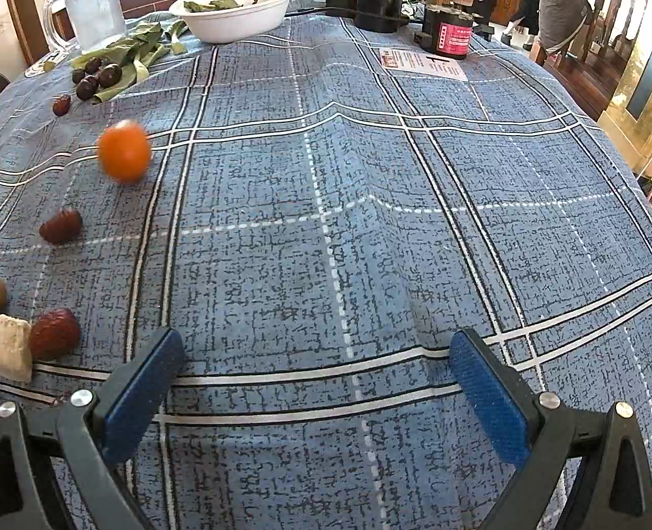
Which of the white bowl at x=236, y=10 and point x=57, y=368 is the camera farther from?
white bowl at x=236, y=10

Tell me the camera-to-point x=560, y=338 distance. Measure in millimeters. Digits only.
113

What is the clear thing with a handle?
A glass pitcher or mug

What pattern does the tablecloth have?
It has crossing white and dark lines forming a plaid over a crosshatched blue background.

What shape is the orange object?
Round, like a ball

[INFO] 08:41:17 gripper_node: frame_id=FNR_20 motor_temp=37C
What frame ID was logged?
FNR_20

